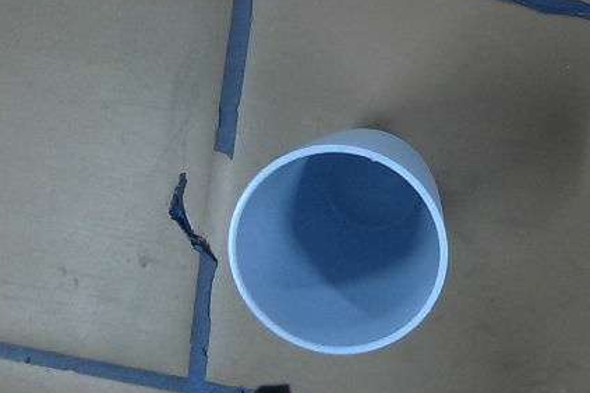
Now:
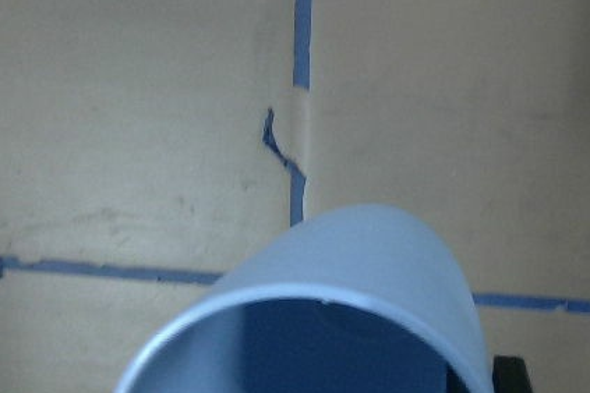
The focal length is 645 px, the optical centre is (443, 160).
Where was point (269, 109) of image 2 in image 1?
[182, 175]
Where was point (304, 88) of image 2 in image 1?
[227, 155]
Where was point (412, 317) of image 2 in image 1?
out of view
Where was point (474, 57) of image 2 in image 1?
[438, 144]
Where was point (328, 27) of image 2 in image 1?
[263, 85]
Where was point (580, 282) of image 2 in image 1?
out of view
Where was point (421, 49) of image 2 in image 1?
[375, 126]
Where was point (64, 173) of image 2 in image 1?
out of view
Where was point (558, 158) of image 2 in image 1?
[525, 274]
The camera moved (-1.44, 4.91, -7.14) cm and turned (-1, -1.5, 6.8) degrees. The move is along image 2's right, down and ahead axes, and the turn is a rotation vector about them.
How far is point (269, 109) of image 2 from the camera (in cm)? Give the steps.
Match in image 1: (182, 175)
Lens distortion: small
Corrected for the turn = (182, 175) rotated by (1, 1.5, -6.8) degrees = (204, 193)
Disparity in y = 193 - 109 = 84 px
Pixels from centre = 193 - 160 = 33 px
Depth = (focal length × move down - pixels from centre × move ahead) / disparity = (645 × 4.91 - 33 × (-7.14)) / 84 = (3166.95 - (-235.62)) / 84 = 3402.57 / 84 = 40.5 cm
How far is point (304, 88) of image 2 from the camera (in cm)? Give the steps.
Match in image 1: (227, 155)
Lens distortion: small
Corrected for the turn = (227, 155) rotated by (1, 1.5, -6.8) degrees = (246, 168)
Disparity in y = 168 - 88 = 80 px
Pixels from centre = 168 - 160 = 8 px
Depth = (focal length × move down - pixels from centre × move ahead) / disparity = (645 × 4.91 - 8 × (-7.14)) / 80 = (3166.95 - (-57.12)) / 80 = 3224.07 / 80 = 40.3 cm
